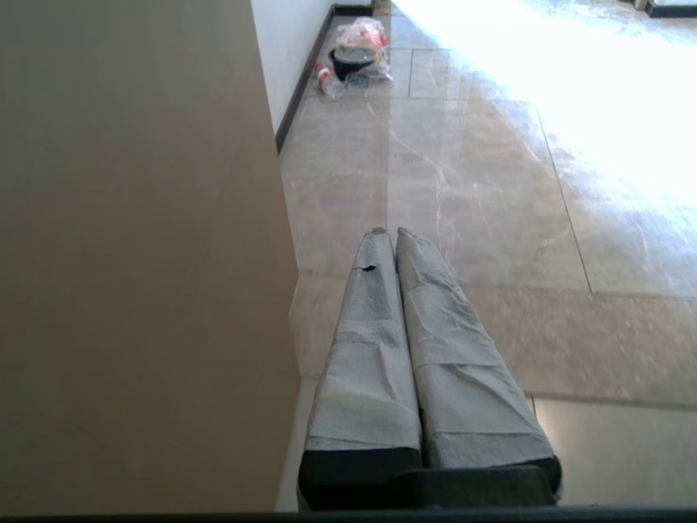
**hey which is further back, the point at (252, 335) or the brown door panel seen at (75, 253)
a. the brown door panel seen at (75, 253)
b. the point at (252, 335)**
b

